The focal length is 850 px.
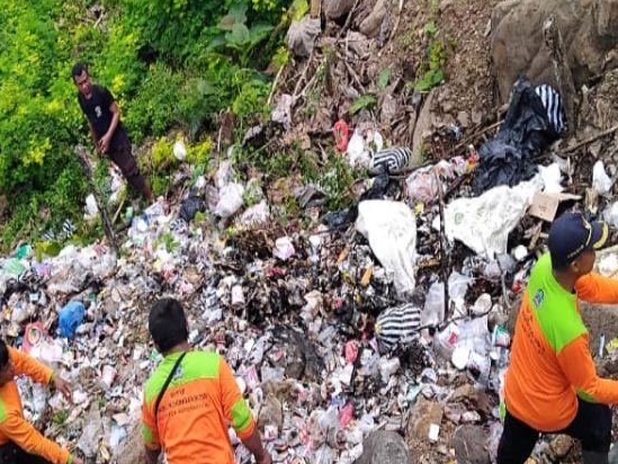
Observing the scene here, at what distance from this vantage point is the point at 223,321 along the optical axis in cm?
542

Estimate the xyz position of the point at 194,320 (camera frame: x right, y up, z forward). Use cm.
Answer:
(-75, -58, 557)

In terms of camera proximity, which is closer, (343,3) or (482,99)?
(482,99)

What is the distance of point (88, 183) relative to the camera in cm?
747

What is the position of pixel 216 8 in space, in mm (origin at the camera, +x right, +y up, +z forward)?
(-841, 2033, 7684)

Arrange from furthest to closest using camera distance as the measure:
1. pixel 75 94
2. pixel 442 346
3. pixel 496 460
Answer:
pixel 75 94, pixel 442 346, pixel 496 460

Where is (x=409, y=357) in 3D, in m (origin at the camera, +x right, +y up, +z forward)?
(0.53, -0.67, 4.58)

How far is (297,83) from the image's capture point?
6.61 metres

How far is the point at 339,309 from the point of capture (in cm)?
499

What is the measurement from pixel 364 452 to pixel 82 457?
190 cm

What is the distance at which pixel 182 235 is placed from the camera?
624cm

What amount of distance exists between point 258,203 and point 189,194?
82cm

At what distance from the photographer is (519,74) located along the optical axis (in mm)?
5142

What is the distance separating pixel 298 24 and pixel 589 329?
368 centimetres

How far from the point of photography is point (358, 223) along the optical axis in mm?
5139

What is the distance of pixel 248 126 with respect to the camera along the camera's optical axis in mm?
6640

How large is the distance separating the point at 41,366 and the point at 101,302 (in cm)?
168

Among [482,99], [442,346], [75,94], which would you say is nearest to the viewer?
[442,346]

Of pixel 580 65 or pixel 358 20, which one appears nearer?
pixel 580 65

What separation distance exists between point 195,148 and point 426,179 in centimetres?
247

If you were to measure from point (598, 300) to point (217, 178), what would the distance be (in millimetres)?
3738

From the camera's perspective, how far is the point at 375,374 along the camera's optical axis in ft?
15.2

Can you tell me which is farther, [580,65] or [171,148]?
[171,148]
